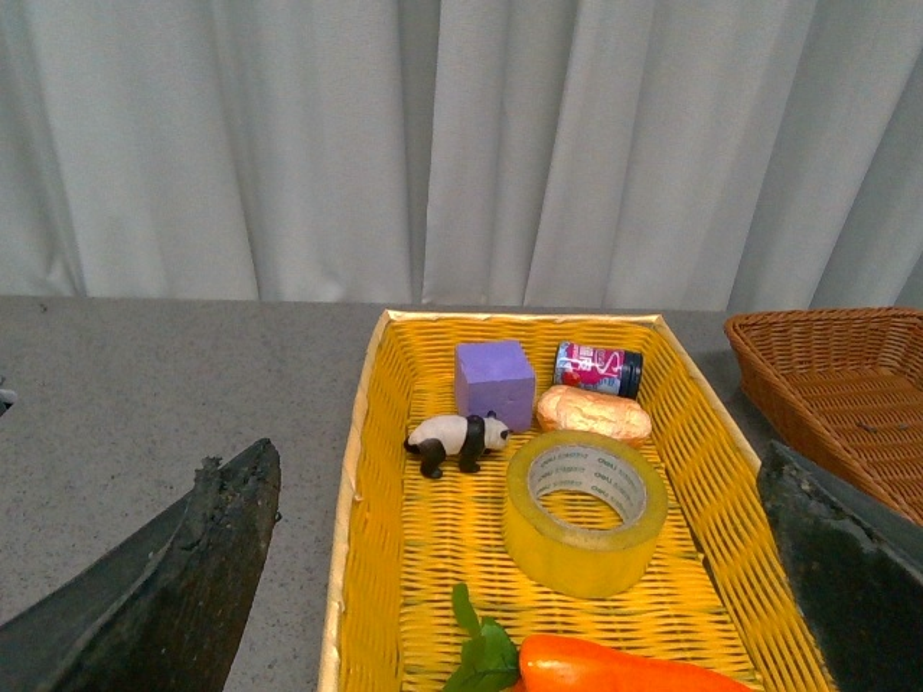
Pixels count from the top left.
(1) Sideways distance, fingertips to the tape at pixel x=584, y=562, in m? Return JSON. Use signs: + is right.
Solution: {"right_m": 0.068}
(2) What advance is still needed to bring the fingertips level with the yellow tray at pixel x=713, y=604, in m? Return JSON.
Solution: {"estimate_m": 0.167}
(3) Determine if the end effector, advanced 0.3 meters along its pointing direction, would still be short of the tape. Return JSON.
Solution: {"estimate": false}
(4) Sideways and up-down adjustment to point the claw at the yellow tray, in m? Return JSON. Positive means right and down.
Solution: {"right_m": 0.158, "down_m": 0.267}
